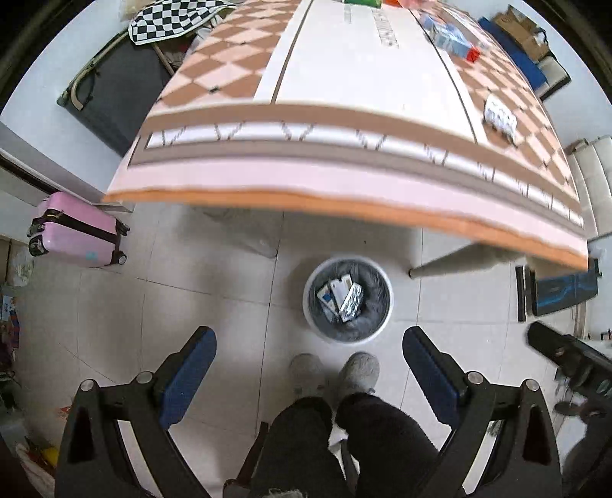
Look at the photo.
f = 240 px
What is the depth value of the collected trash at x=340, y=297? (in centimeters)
Roughly 74.6 centimeters.
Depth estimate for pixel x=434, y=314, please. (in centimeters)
Maybe 84.8 centimeters.
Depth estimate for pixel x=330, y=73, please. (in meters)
Around 0.195 meters.
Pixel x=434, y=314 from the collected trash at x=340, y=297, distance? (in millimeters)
Roughly 441 millimeters.
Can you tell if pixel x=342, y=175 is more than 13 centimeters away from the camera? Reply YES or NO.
YES
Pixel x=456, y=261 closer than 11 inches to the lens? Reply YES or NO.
NO
